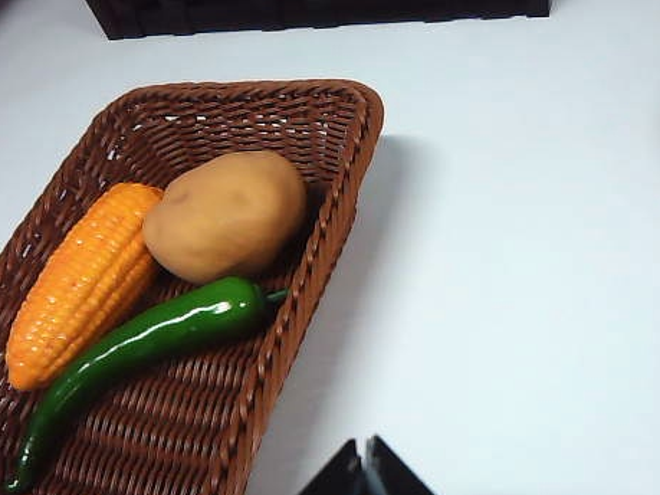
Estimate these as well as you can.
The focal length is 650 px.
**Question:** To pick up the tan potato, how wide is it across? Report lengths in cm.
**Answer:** That'd be about 8.5 centimetres.

